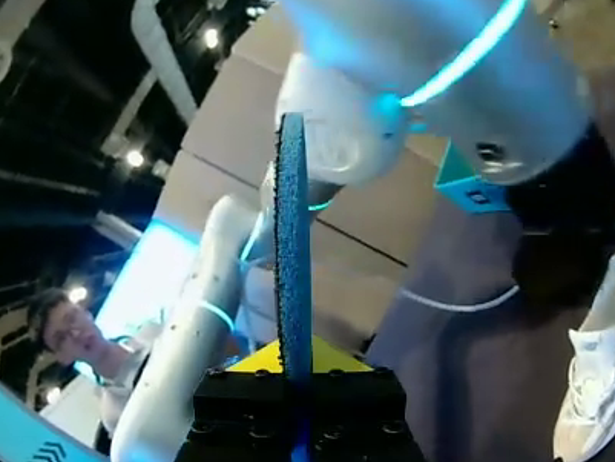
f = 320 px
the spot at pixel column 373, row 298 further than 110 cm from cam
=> yes
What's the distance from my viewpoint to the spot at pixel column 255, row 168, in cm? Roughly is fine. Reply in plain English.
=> The spot at pixel column 255, row 168 sits 192 cm from the camera.
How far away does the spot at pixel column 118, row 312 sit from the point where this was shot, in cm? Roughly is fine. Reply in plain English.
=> The spot at pixel column 118, row 312 appears at a camera distance of 155 cm.
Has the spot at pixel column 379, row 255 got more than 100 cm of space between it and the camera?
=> yes
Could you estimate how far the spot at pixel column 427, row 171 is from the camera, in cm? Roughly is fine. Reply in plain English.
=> The spot at pixel column 427, row 171 lies at roughly 197 cm from the camera.
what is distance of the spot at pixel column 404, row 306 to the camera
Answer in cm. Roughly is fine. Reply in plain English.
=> Relative to the camera, the spot at pixel column 404, row 306 sits at a depth of 92 cm.
